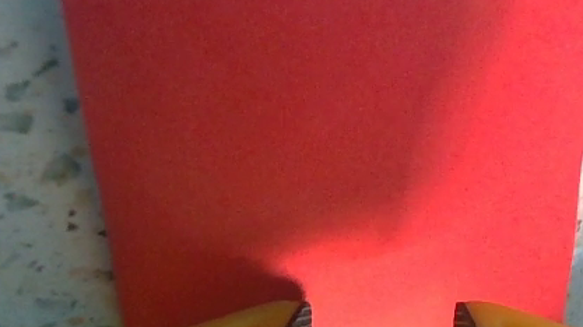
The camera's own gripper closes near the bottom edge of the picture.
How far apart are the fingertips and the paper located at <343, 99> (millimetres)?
43 millimetres.
